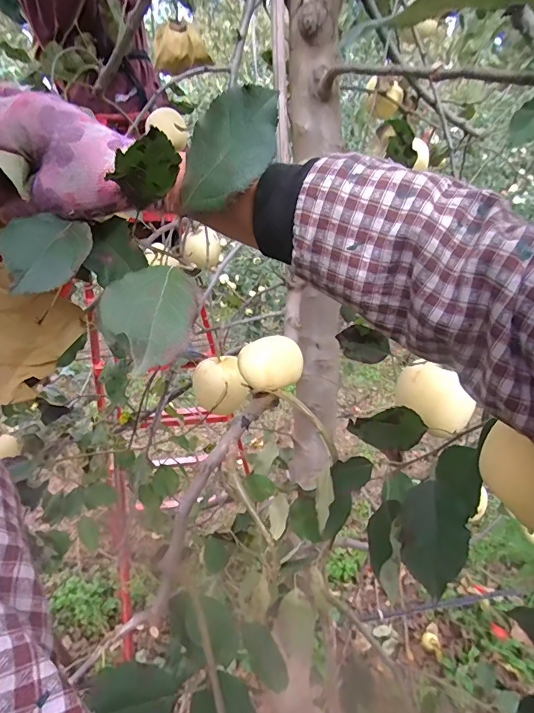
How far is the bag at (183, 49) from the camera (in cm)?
81.6
